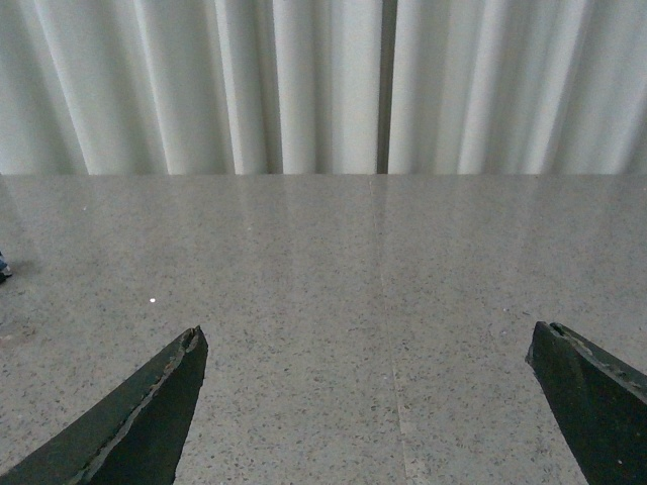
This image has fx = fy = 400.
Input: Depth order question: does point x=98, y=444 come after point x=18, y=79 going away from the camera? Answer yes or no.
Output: No.
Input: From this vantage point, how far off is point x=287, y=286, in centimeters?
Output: 39.6
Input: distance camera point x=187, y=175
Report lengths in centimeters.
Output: 67.1
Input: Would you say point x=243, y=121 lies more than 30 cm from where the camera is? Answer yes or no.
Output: Yes.
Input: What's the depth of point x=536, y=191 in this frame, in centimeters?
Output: 60.2
